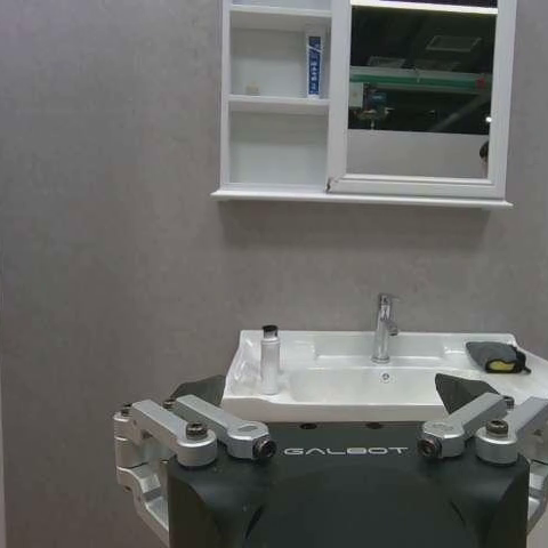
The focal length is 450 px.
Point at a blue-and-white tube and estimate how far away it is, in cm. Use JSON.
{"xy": [314, 64], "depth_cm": 118.0}
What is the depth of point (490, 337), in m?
1.317
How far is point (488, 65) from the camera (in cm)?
116.8
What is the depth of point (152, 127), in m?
1.222
